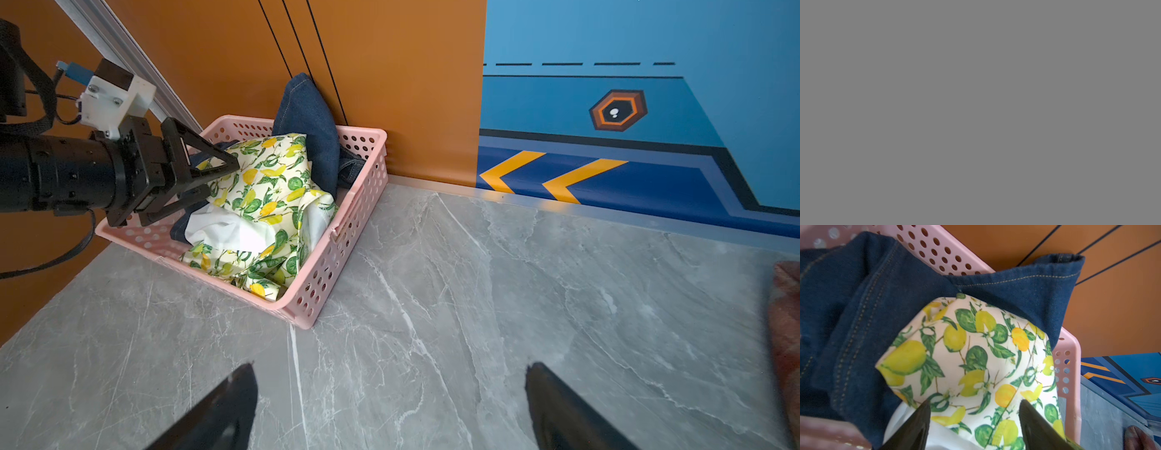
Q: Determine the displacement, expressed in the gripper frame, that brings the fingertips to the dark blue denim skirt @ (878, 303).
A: Left: 7.5 cm, up: 6.4 cm, forward: 3.9 cm
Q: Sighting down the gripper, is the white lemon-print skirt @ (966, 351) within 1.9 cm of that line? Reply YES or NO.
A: NO
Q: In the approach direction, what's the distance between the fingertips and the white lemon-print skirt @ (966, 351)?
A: 2.5 cm
